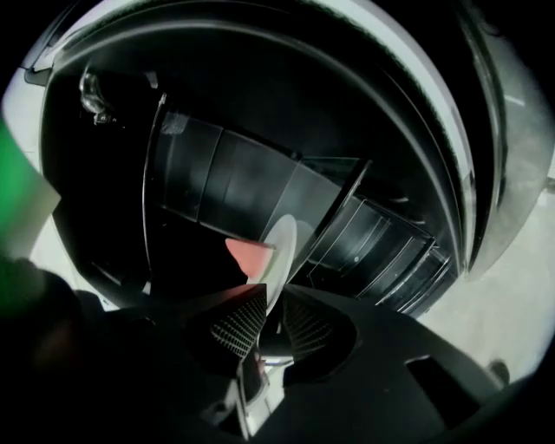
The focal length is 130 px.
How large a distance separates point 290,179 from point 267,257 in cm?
26.2

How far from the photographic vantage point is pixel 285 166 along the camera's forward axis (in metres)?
0.338

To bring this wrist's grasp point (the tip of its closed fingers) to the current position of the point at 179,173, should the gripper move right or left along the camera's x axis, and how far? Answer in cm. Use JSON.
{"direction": "left", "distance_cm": 27.3}

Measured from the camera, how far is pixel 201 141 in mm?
286

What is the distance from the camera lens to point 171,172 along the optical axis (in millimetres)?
307

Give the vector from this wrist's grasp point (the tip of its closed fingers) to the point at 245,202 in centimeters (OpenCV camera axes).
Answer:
(-8.4, -10.8, 26.5)

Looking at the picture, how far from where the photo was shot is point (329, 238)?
1.410ft

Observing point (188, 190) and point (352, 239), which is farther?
point (352, 239)

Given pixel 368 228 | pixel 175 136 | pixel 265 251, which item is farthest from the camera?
pixel 368 228

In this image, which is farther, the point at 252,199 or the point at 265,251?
the point at 252,199

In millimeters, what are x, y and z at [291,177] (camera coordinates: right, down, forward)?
(40, -122, 349)

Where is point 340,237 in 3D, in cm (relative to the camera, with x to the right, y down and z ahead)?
(22.1, 5.5, 43.2)

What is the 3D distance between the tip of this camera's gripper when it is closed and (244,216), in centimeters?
30.4

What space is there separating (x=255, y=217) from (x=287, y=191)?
0.123 m

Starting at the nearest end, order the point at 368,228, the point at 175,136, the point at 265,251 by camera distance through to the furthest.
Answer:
the point at 265,251
the point at 175,136
the point at 368,228

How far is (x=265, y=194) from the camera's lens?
0.366 m

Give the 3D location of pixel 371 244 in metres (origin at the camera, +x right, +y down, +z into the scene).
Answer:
(0.364, 0.087, 0.440)

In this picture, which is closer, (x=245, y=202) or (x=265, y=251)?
(x=265, y=251)

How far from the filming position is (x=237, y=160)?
32.1cm

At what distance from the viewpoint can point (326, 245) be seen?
17.40 inches

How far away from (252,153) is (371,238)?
0.505 m

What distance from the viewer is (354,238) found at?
43.9cm

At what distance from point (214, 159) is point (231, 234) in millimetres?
229

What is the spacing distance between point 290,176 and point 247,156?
0.126m

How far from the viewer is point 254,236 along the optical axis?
0.416m

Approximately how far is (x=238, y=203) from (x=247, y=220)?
60mm
